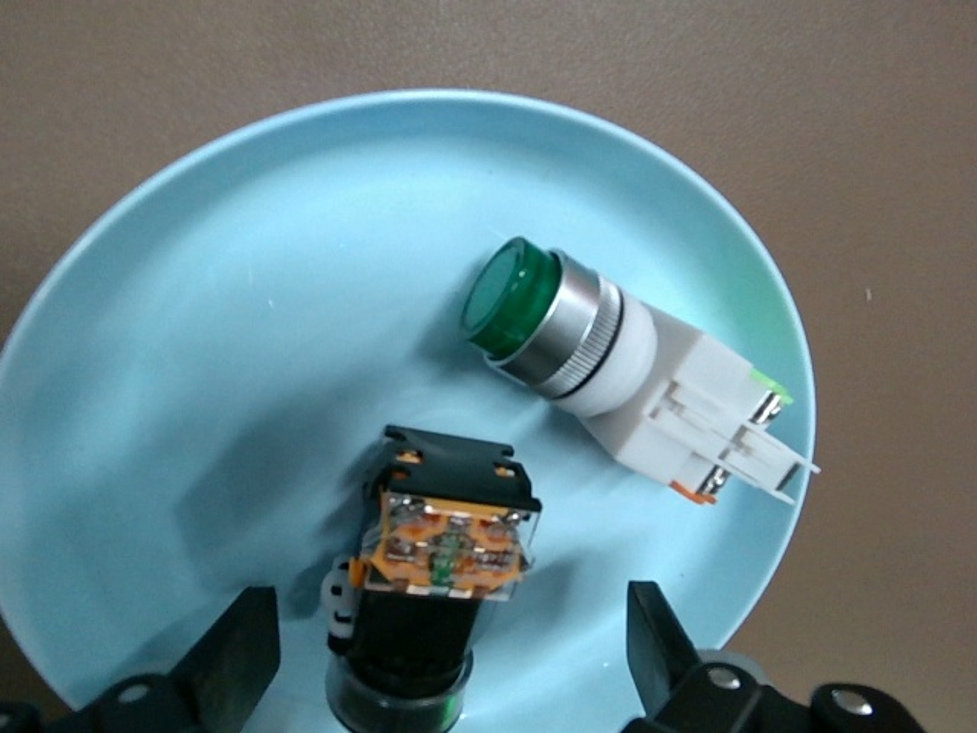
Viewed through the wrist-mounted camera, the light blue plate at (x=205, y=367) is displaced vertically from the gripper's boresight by 2.6 in up.
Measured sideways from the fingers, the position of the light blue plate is 2.0 in to the left.
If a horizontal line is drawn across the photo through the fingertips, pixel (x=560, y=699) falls below it.
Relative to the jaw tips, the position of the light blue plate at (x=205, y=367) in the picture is higher.
